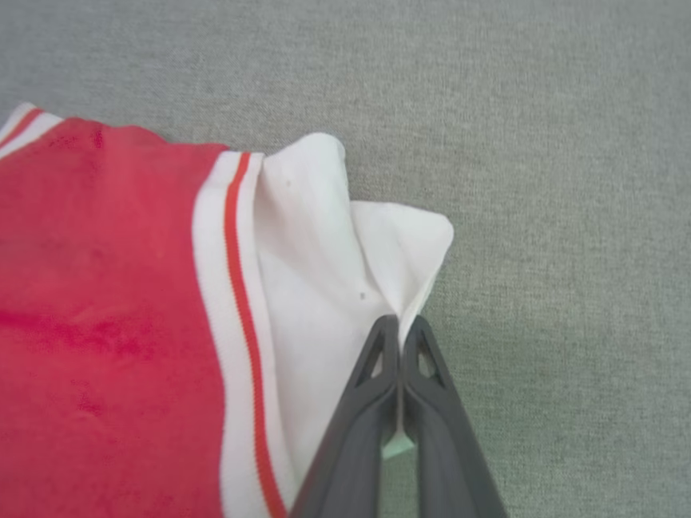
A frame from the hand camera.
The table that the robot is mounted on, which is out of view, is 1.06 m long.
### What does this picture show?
A dark gripper is pinching the white part of a red and white piece of fabric with orange-red stripes, lying on a plain grey woven surface.

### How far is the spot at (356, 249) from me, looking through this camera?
131 mm

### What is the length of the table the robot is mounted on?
1.06 m

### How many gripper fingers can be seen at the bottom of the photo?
Two fingers

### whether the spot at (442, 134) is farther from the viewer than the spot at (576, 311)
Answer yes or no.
yes

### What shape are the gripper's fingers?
They are long and tapered, getting narrower toward their tips.

